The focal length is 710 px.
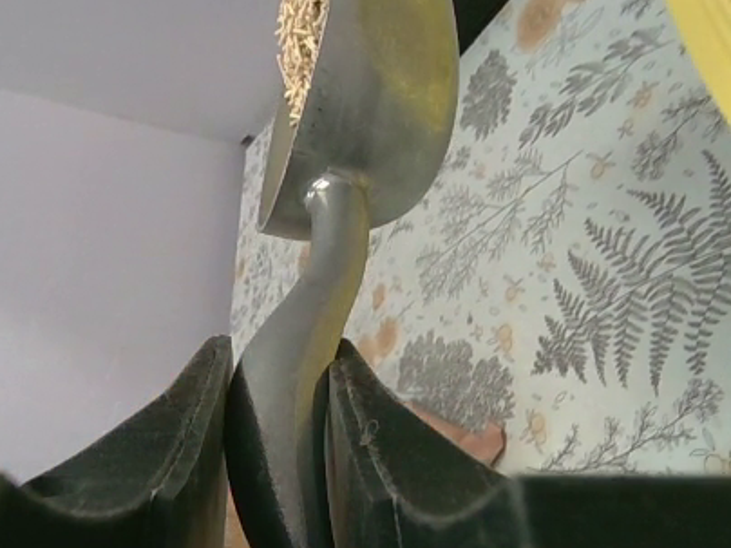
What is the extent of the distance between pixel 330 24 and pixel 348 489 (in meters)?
0.106

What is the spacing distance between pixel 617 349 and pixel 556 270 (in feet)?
0.209

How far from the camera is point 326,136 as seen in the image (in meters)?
0.163

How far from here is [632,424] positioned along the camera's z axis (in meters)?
0.344

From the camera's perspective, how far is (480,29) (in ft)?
1.697

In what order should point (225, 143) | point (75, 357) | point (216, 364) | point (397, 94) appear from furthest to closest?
point (225, 143), point (75, 357), point (397, 94), point (216, 364)

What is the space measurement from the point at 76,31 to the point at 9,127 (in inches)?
7.72

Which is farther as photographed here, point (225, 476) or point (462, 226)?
point (462, 226)

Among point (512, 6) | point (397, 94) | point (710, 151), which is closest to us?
point (397, 94)

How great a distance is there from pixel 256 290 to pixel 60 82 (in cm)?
38.7

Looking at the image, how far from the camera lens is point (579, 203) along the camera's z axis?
40.0 cm

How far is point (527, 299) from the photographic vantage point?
423 millimetres

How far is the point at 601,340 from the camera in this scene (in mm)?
369

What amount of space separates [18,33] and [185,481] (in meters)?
0.880

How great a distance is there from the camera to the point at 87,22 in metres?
0.784

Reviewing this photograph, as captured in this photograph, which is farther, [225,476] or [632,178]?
[632,178]

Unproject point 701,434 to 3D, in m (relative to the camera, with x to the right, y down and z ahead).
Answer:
(0.139, 0.067, 0.312)

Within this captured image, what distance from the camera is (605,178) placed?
38.6 centimetres

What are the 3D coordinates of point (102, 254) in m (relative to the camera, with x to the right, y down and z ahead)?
(-0.355, -0.027, 0.928)

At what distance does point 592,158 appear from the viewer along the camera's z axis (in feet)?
1.305

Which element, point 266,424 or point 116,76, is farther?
point 116,76

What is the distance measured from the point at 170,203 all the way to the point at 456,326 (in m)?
0.629

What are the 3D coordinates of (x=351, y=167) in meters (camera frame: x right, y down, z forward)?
(-0.003, -0.025, 0.168)
